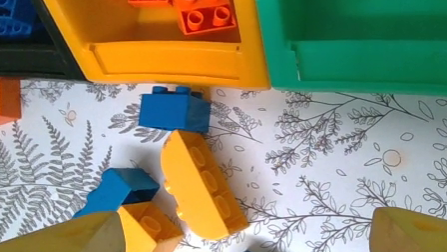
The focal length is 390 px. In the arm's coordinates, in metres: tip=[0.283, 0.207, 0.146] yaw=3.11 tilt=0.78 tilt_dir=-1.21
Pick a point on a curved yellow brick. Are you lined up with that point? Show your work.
Curved yellow brick: at (202, 183)
Spot straight below the gripper: (331, 202)
Error right in the image ≈ -0.062 m
Error up in the image ≈ 0.012 m
Image right, in the arm's axes = (cos(yaw), sin(yaw)) = (cos(3.11), sin(3.11)) = (-1.000, 0.032)
Image up, in the arm's axes = (-sin(yaw), cos(yaw)) = (-0.032, -1.000)
Move = error right × image right + error up × image up = -0.062 × (-1.000, 0.032) + 0.012 × (-0.032, -1.000) = (0.062, -0.014) m
Goal = tip + move = (0.283, 0.207) + (0.062, -0.014) = (0.345, 0.193) m
Length of the move = √(0.062² + (-0.014)²) = 0.064 m
Lined up (within 0.02 m)? 0.064 ≥ 0.02, so no
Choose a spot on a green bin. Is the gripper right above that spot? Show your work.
Green bin: at (390, 64)
Spot straight below the gripper: (331, 202)
Error right in the image ≈ 0.038 m
Error up in the image ≈ 0.062 m
Image right, in the arm's axes = (cos(yaw), sin(yaw)) = (cos(3.11), sin(3.11)) = (-1.000, 0.032)
Image up, in the arm's axes = (-sin(yaw), cos(yaw)) = (-0.032, -1.000)
Move = error right × image right + error up × image up = 0.038 × (-1.000, 0.032) + 0.062 × (-0.032, -1.000) = (-0.040, -0.061) m
Goal = tip + move = (0.283, 0.207) + (-0.040, -0.061) = (0.243, 0.146) m
Length of the move = √((-0.040)² + (-0.061)²) = 0.073 m
Lined up (within 0.02 m)? 0.073 ≥ 0.02, so no
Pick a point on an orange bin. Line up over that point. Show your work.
Orange bin: at (169, 64)
Spot straight below the gripper: (331, 202)
Error right in the image ≈ -0.077 m
Error up in the image ≈ 0.078 m
Image right, in the arm's axes = (cos(yaw), sin(yaw)) = (cos(3.11), sin(3.11)) = (-1.000, 0.032)
Image up, in the arm's axes = (-sin(yaw), cos(yaw)) = (-0.032, -1.000)
Move = error right × image right + error up × image up = -0.077 × (-1.000, 0.032) + 0.078 × (-0.032, -1.000) = (0.075, -0.080) m
Goal = tip + move = (0.283, 0.207) + (0.075, -0.080) = (0.358, 0.127) m
Length of the move = √(0.075² + (-0.080)²) = 0.110 m
Lined up before moving (within 0.02 m)? 0.110 ≥ 0.02, so no
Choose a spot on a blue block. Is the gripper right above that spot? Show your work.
Blue block: at (173, 109)
Spot straight below the gripper: (331, 202)
Error right in the image ≈ -0.079 m
Error up in the image ≈ 0.054 m
Image right, in the arm's axes = (cos(yaw), sin(yaw)) = (cos(3.11), sin(3.11)) = (-1.000, 0.032)
Image up, in the arm's axes = (-sin(yaw), cos(yaw)) = (-0.032, -1.000)
Move = error right × image right + error up × image up = -0.079 × (-1.000, 0.032) + 0.054 × (-0.032, -1.000) = (0.077, -0.057) m
Goal = tip + move = (0.283, 0.207) + (0.077, -0.057) = (0.360, 0.150) m
Length of the move = √(0.077² + (-0.057)²) = 0.096 m
Lined up (within 0.02 m)? 0.096 ≥ 0.02, so no
